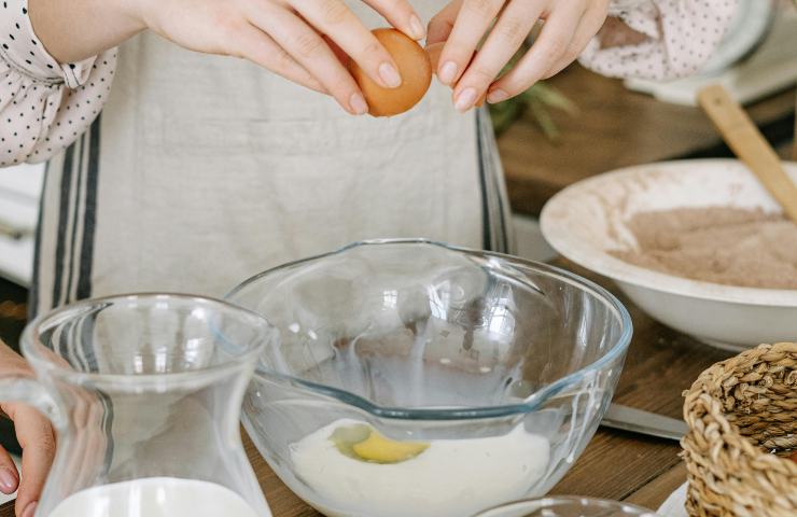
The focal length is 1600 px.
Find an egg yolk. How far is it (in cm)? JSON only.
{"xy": [374, 445], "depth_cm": 79.7}
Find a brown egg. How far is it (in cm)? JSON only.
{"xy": [407, 71], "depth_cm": 90.7}
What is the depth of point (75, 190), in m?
1.23
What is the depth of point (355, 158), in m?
1.25
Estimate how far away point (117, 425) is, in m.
0.71
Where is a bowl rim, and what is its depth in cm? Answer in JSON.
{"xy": [476, 409], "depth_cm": 76.4}
